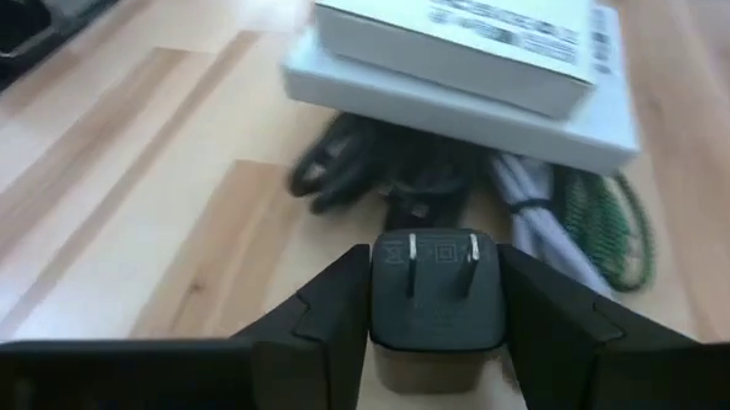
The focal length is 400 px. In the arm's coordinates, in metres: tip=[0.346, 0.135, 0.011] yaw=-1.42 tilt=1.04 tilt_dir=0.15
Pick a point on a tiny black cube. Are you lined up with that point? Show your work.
Tiny black cube: at (424, 299)
Going straight down, the gripper lands at: (434, 257)
Offset right in the image ≈ -0.004 m
Offset up in the image ≈ -0.017 m
Image right, in the arm's axes = (cos(yaw), sin(yaw)) = (cos(-1.42), sin(-1.42)) = (0.150, -0.989)
Image up, in the arm's axes = (-sin(yaw), cos(yaw)) = (0.989, 0.150)
Move = offset right * image right + offset up * image up = -0.004 * (0.150, -0.989) + (-0.017) * (0.989, 0.150) = (-0.017, 0.001) m
Goal = tip + move = (0.346, 0.135) + (-0.017, 0.001) = (0.329, 0.136) m
Length of the move = sqrt((-0.017)^2 + 0.001^2) = 0.017 m
Lined up (within 0.02 m)? 0.017 < 0.02, so yes
